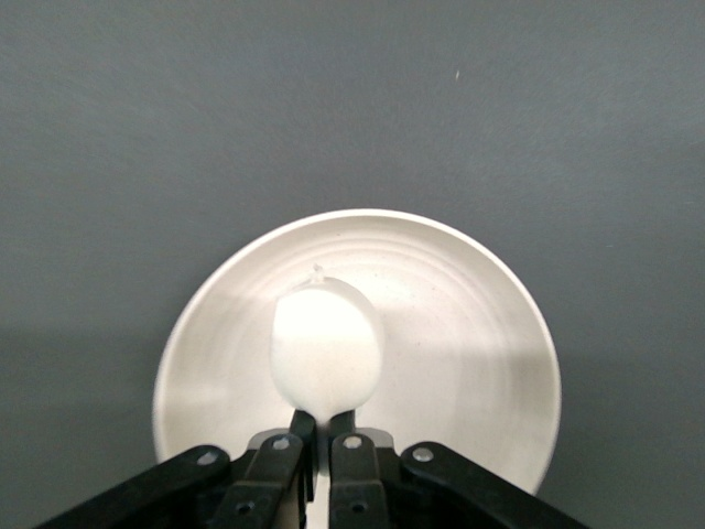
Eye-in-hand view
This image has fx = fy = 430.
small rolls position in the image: Not in the image.
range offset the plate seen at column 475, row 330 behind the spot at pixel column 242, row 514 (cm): 14
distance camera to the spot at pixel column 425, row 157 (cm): 23
